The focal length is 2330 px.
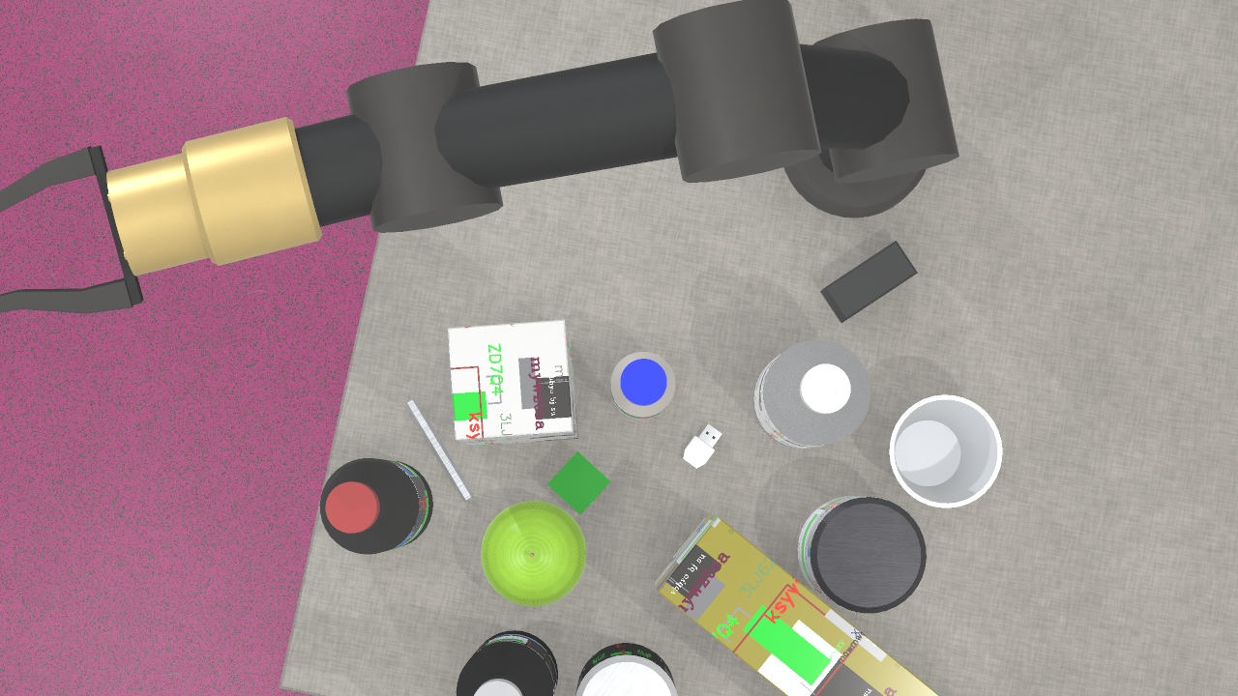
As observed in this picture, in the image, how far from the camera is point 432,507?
5.207 ft

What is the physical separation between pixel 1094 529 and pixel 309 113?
0.985 metres

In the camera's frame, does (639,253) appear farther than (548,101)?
Yes

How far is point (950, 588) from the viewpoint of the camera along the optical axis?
1.587 meters

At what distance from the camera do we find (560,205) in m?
1.602

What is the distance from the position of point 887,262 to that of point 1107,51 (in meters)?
0.218

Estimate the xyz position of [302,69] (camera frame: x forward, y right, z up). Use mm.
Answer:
(2268, -308, 271)

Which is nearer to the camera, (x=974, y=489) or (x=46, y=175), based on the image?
(x=46, y=175)

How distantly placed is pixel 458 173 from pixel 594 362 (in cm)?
30.0

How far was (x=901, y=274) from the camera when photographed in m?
1.571

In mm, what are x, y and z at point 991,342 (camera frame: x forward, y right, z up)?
(1597, 255, 4)

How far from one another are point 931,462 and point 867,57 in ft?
1.118

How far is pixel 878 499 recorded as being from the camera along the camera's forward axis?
58.42 inches

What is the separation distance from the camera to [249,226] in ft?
4.334

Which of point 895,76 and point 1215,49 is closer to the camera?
point 895,76

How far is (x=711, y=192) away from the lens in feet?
5.258

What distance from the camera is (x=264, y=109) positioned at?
89.20 inches
